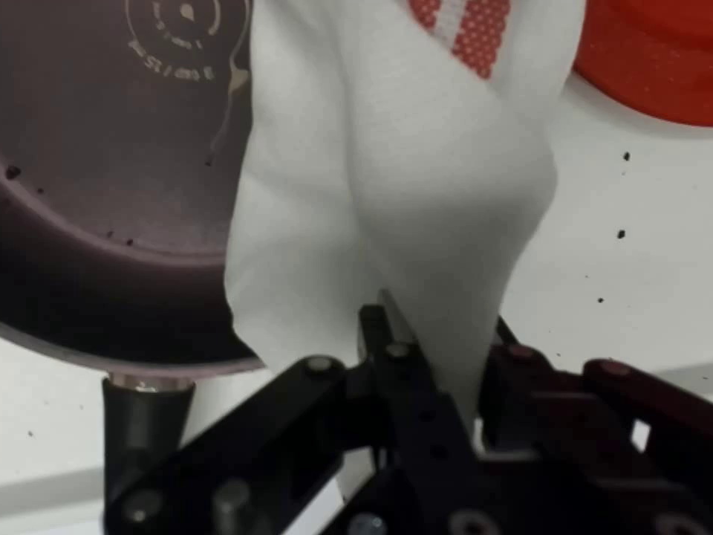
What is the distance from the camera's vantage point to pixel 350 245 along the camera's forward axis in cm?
15.8

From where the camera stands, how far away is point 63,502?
31.1cm

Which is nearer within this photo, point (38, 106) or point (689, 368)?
point (38, 106)

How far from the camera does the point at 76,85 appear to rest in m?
0.26

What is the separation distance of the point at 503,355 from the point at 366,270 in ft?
0.15

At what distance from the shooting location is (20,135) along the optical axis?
258 millimetres

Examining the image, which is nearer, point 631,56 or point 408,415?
point 408,415

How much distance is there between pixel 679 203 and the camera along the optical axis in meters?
0.31

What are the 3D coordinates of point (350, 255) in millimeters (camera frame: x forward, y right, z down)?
(159, -2, -4)

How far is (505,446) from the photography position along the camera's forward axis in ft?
0.40

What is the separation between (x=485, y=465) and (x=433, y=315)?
53 millimetres

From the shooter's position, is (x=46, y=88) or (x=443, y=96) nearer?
(x=443, y=96)

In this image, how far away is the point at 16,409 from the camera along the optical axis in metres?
0.30

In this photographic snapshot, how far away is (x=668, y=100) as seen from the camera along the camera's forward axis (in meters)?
0.28

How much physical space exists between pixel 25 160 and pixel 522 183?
0.801 ft

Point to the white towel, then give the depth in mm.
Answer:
[397, 171], 135 mm

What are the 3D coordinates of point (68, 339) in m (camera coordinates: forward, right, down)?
(0.232, -0.126, 0.032)
